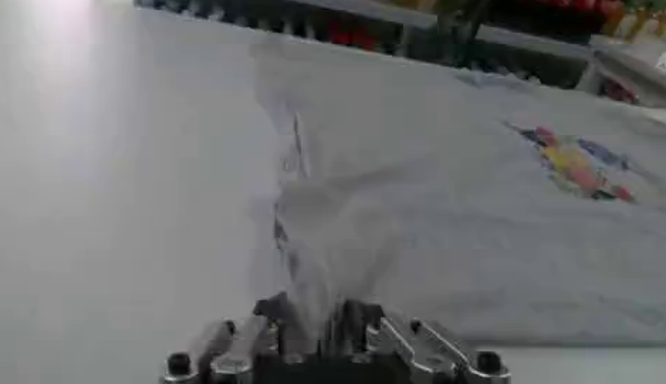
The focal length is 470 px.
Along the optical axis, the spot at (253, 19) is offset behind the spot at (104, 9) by 0.88 m.
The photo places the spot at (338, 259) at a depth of 0.27 m.
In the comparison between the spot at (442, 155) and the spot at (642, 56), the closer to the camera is the spot at (442, 155).
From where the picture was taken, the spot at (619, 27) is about 1.48 m away.
